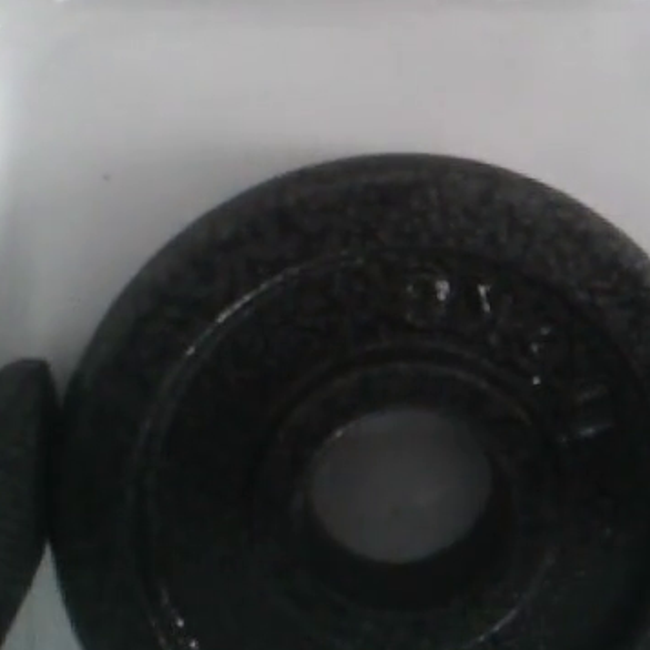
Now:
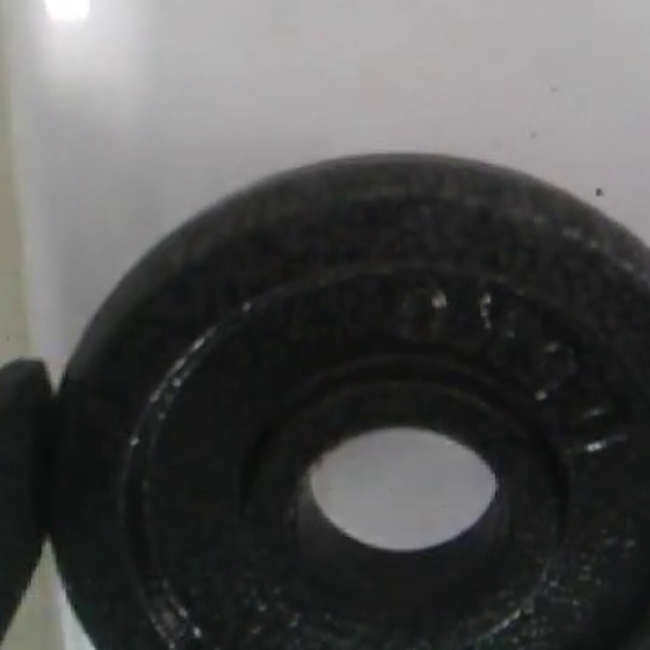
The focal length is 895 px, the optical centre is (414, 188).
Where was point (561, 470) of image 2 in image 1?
moved
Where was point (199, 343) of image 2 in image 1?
moved
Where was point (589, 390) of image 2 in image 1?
moved
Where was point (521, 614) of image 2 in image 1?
moved
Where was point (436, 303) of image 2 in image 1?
moved
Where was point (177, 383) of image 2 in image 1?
moved
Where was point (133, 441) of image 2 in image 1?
moved
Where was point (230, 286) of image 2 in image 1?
moved
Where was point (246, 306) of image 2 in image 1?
moved
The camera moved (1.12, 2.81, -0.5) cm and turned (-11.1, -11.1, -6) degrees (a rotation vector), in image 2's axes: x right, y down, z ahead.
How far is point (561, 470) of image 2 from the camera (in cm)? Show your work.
In image 1: it moved, so can't triangulate
Depth ≈ 9.6 cm
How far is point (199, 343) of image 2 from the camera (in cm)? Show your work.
In image 1: it moved, so can't triangulate
Depth ≈ 9.2 cm
